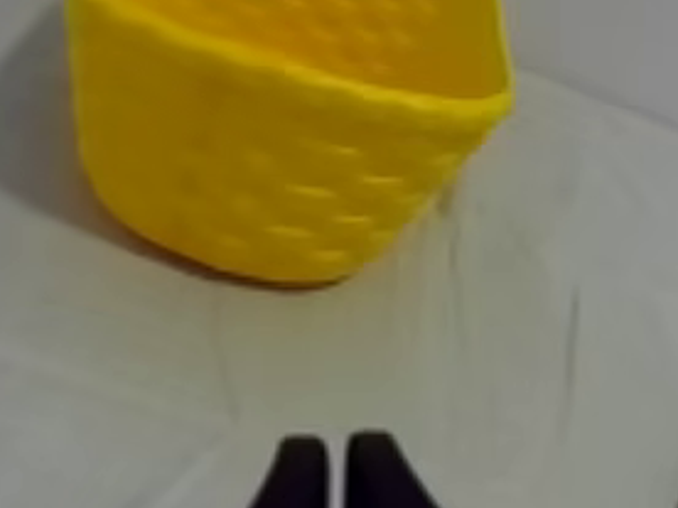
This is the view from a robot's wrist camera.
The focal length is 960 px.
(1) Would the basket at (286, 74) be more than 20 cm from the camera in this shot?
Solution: yes
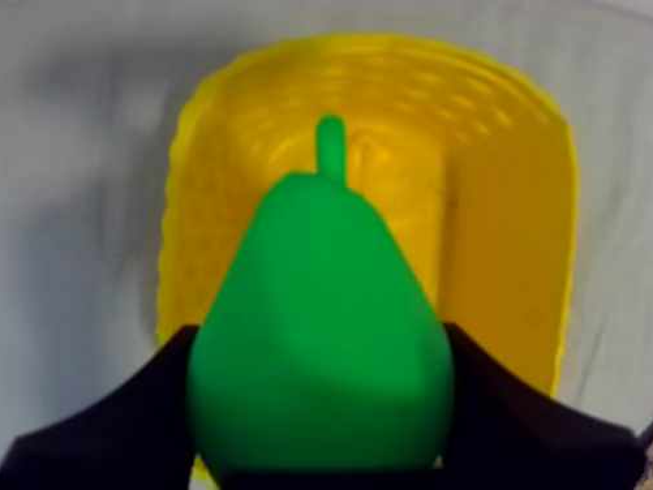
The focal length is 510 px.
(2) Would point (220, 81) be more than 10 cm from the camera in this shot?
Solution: yes
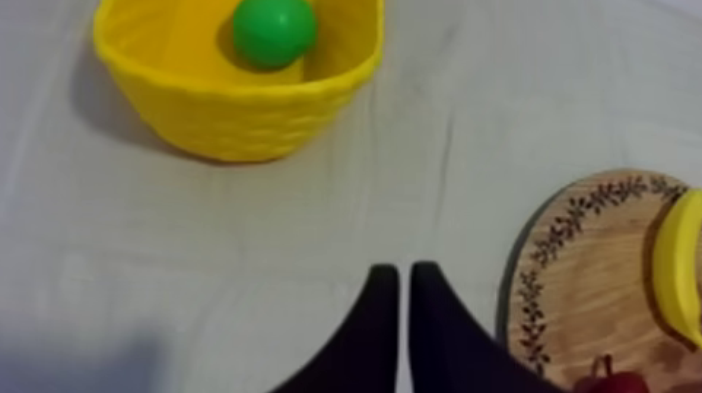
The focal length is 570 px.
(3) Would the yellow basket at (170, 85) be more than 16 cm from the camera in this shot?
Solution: yes
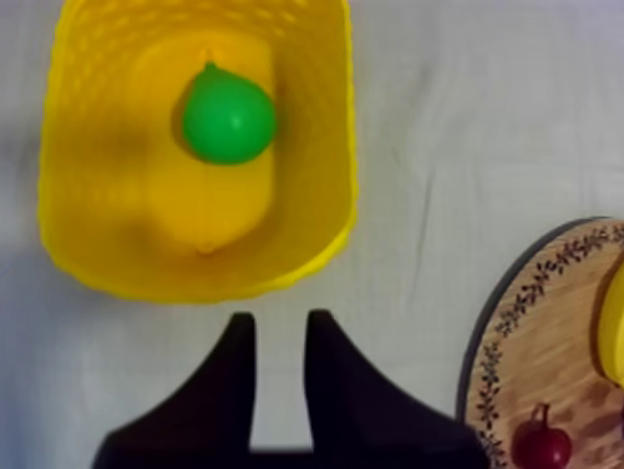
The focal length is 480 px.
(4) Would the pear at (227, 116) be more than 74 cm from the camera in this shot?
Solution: no
